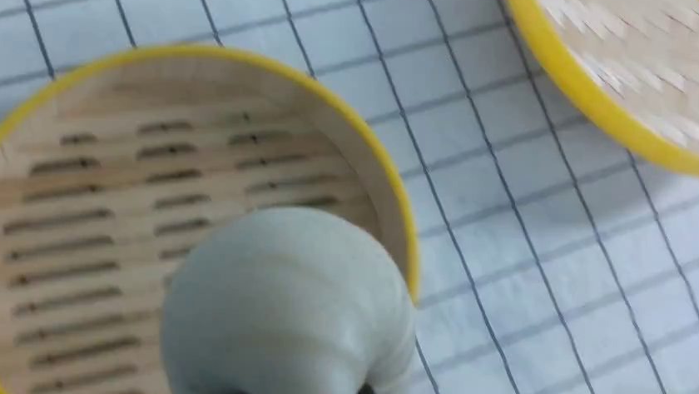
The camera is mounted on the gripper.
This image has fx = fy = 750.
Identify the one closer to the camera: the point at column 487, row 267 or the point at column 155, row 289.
Between the point at column 487, row 267 and the point at column 155, row 289, the one that comes first in depth is the point at column 155, row 289.
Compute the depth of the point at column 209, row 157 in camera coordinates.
The distance from the camera to the point at column 209, row 157 is 39.6 cm.
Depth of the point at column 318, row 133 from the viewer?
The point at column 318, row 133 lies at roughly 39.7 cm from the camera.
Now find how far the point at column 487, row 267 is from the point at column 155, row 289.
Between the point at column 155, row 289 and the point at column 487, row 267, the distance is 21.4 cm.
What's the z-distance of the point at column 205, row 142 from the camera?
From where the picture was taken, the point at column 205, row 142 is about 39.6 cm away.
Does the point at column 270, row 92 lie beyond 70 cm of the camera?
no
